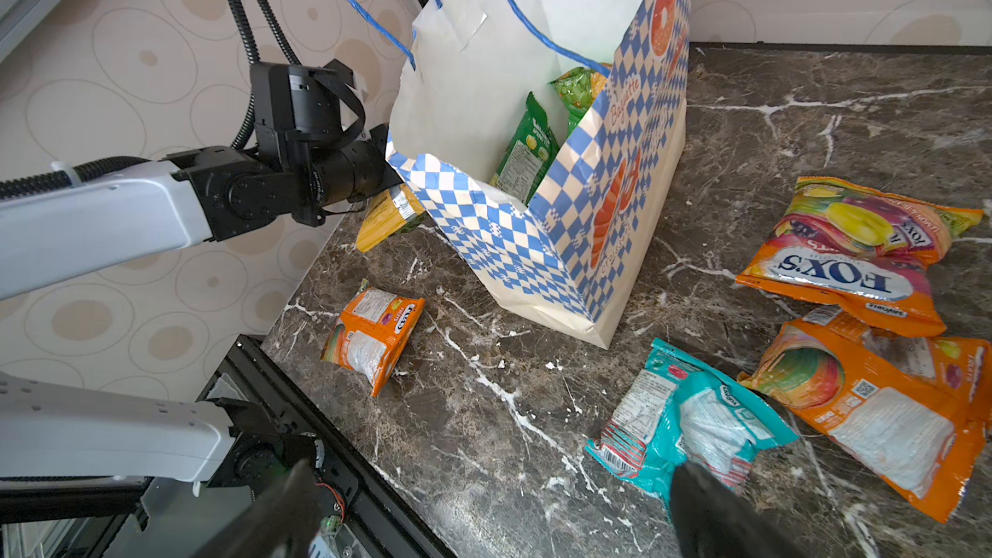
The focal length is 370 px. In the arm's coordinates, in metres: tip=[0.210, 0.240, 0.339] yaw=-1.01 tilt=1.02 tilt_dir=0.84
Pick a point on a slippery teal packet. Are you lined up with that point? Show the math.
Slippery teal packet: at (693, 422)
Going straight down, the gripper lands at: (629, 490)
Offset right in the picture ≈ 0.067 m
Offset up in the picture ≈ 0.051 m
Picture right, in the arm's axes = (cos(yaw), sin(yaw)) = (cos(-1.01), sin(-1.01)) = (0.532, -0.847)
Picture up, in the arm's axes = (-sin(yaw), cos(yaw)) = (0.847, 0.532)
Move = offset right × picture right + offset up × picture up = 0.067 × (0.532, -0.847) + 0.051 × (0.847, 0.532) = (0.079, -0.030) m
Goal = tip + move = (0.210, 0.240) + (0.079, -0.030) = (0.289, 0.210) m
Length of the move = √(0.079² + (-0.030)²) = 0.085 m
Lined up (within 0.02 m)? 0.085 ≥ 0.02, so no
